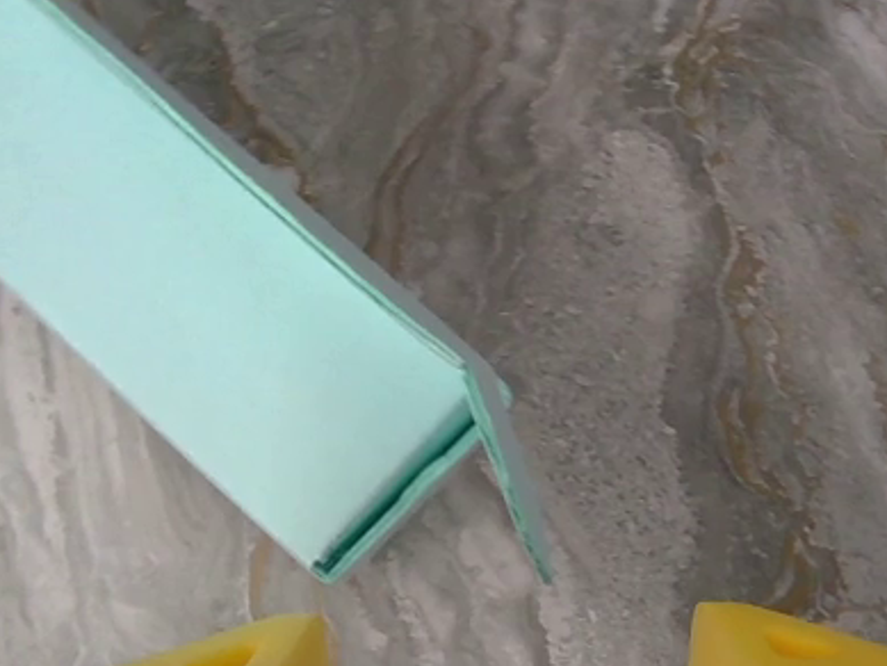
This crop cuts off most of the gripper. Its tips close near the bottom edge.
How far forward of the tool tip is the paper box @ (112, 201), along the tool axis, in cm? Approx. 6.0 cm.
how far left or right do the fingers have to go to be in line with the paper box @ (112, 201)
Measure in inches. Best guess: 2.3 in left.
